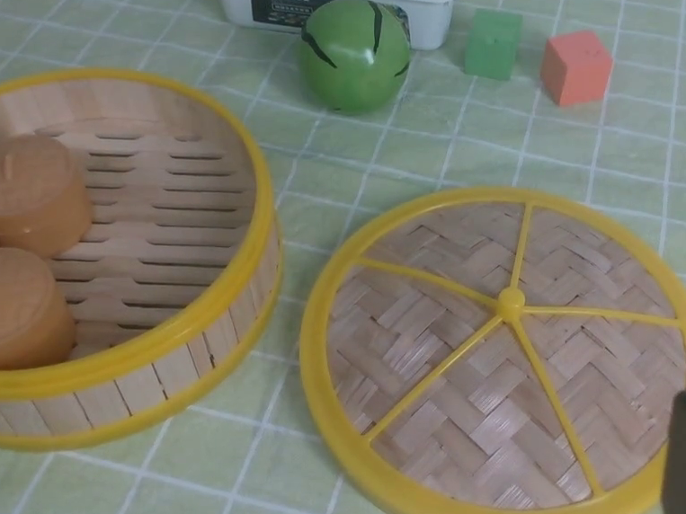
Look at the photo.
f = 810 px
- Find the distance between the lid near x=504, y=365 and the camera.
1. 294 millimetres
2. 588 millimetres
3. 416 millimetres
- 3
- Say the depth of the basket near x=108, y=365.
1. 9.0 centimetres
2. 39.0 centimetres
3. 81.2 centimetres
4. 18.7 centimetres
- 2
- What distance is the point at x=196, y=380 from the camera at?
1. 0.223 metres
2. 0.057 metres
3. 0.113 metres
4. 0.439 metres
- 4
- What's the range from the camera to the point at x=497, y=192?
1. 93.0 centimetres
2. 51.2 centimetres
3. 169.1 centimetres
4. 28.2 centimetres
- 2
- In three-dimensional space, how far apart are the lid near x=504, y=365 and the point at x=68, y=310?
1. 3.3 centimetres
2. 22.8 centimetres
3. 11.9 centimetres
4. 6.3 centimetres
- 2
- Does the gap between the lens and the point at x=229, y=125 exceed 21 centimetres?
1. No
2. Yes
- 2
